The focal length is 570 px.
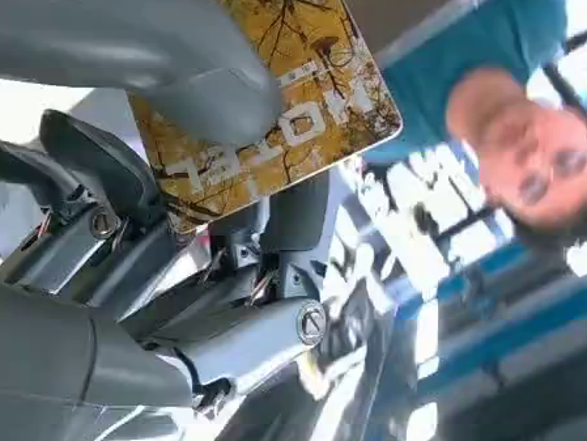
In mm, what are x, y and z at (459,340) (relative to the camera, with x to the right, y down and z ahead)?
(1258, 913, 4390)

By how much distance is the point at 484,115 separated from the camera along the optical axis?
858 mm

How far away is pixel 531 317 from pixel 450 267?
686 millimetres

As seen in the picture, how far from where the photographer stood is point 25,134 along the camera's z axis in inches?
27.97

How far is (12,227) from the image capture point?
150.4 centimetres

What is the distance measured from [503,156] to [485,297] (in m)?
3.901

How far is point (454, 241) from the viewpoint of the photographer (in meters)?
4.579

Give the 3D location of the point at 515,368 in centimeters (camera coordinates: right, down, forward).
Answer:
(150.7, 100.2, 393.5)

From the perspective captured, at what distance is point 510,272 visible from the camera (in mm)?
4468

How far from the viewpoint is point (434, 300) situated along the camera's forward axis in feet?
14.967

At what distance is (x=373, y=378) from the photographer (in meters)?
4.362

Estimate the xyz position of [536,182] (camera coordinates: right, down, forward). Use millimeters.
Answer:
(350, -55, 827)

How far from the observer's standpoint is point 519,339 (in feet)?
13.596

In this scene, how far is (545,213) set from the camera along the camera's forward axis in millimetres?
842
